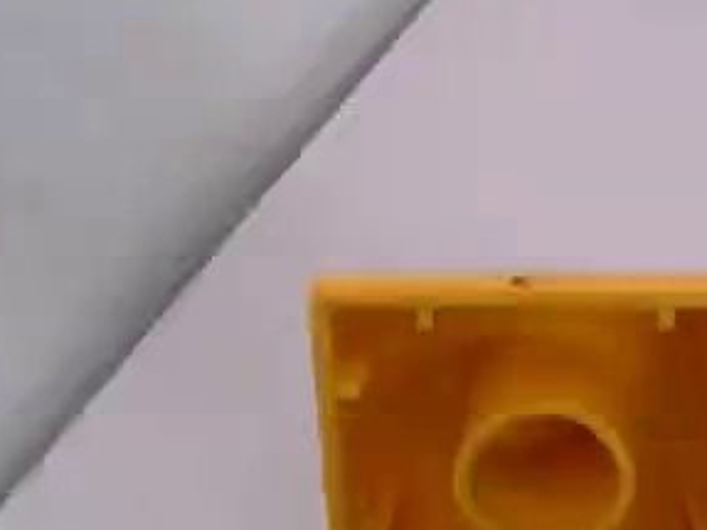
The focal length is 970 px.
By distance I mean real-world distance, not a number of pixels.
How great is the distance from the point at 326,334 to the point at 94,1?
1.133 feet

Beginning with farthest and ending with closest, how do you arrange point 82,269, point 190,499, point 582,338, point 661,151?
point 82,269
point 190,499
point 661,151
point 582,338

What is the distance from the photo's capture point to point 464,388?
3.07 inches

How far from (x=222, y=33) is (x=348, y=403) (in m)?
0.378

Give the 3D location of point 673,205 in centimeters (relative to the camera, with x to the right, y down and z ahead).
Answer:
(12.7, -2.4, 37.1)

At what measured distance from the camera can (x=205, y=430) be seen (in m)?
0.427

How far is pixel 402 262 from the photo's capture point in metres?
0.417

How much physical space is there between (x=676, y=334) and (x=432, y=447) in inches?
0.88

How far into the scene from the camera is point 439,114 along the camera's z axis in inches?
17.28

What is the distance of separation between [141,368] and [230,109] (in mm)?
123

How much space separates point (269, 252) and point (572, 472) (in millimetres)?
379

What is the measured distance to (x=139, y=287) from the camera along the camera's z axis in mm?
475

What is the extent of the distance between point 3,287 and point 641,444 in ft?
1.278

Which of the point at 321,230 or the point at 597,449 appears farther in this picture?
the point at 321,230

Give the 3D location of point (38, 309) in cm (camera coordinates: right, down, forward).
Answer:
(-13.3, 2.0, 44.5)

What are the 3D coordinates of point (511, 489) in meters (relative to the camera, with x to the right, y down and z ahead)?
(0.013, 0.018, 0.077)

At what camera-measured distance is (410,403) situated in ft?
0.259

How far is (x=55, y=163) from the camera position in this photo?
0.415 metres

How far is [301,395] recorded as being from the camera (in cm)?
41.3

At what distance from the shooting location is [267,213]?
461mm

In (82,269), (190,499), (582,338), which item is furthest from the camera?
(82,269)

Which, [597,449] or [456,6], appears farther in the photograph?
[456,6]

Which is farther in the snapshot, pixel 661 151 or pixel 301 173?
pixel 301 173
